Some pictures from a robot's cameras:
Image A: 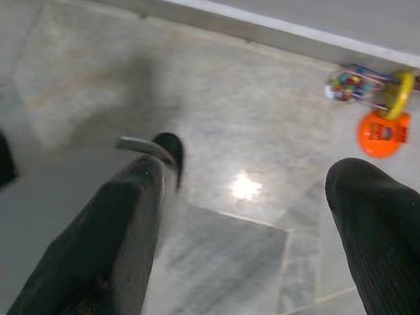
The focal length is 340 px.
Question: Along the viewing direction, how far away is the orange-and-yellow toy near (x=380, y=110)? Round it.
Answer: roughly 62 centimetres

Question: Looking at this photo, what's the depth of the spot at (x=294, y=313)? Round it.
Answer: roughly 65 centimetres

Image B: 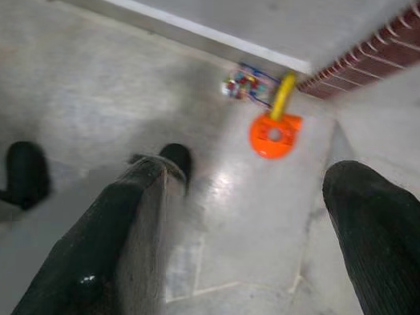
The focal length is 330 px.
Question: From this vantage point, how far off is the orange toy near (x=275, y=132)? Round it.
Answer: roughly 61 centimetres

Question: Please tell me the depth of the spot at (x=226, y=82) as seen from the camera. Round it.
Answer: roughly 62 centimetres

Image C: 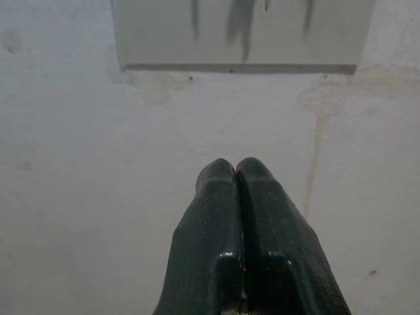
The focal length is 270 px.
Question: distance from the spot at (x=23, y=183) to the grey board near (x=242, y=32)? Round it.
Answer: roughly 47 centimetres

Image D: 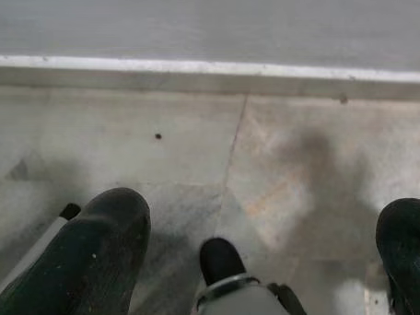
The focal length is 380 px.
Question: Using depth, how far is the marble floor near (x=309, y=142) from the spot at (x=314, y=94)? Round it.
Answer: roughly 9 centimetres

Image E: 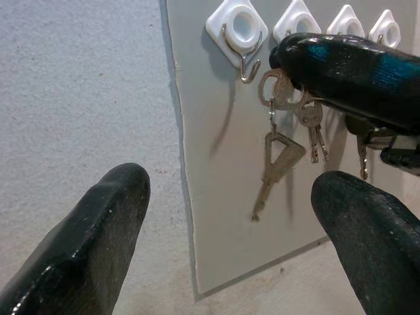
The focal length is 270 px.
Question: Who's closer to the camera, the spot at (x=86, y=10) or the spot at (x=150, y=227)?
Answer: the spot at (x=86, y=10)

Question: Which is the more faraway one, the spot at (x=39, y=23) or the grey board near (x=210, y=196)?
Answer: the grey board near (x=210, y=196)

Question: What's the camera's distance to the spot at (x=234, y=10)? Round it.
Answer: roughly 19 centimetres

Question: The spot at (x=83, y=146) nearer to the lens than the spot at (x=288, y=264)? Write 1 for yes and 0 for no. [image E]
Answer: 1

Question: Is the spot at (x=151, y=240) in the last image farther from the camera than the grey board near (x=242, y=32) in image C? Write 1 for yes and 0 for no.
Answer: 0

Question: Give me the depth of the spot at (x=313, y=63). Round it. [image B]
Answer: roughly 52 centimetres

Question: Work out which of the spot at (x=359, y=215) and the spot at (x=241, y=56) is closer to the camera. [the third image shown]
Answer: the spot at (x=241, y=56)

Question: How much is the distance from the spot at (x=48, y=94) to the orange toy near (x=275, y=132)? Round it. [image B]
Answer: roughly 44 centimetres

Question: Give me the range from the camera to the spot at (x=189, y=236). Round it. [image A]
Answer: roughly 64 centimetres

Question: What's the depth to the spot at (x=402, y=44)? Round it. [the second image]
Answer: roughly 32 centimetres

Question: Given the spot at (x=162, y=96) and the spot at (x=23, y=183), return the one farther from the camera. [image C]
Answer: the spot at (x=23, y=183)

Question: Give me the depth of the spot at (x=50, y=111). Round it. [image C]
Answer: roughly 43 centimetres

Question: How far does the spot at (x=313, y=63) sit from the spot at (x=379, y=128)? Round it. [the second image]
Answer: roughly 22 centimetres

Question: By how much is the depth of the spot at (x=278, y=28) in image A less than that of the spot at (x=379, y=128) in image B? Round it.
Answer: 9 centimetres

